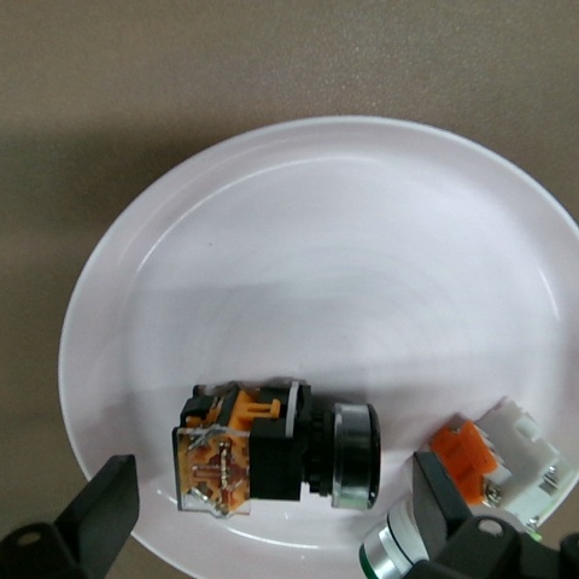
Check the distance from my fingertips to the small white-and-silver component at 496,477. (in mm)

It's 74 millimetres.

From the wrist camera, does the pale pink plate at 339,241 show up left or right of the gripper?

Easy: right.

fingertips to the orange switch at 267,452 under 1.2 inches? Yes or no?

Yes.

